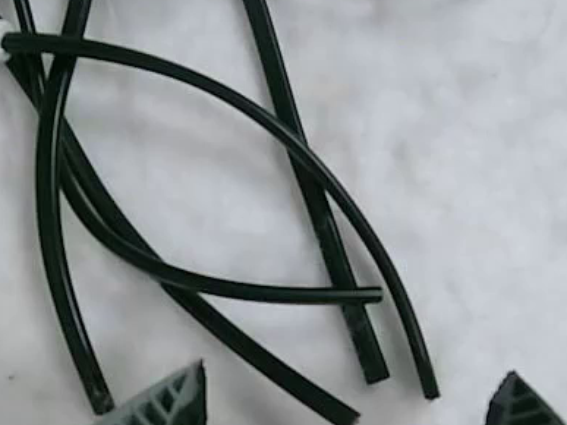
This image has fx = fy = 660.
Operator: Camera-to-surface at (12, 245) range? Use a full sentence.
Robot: The estimated depth of the surface at (12, 245) from the camera is 16 centimeters.
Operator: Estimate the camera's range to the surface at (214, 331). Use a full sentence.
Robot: The range from the camera to the surface at (214, 331) is 15 centimeters.
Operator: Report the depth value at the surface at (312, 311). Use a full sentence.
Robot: The z-distance from the camera to the surface at (312, 311) is 16 centimeters.
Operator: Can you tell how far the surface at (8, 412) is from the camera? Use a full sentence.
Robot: The surface at (8, 412) has a depth from the camera of 15 centimeters.
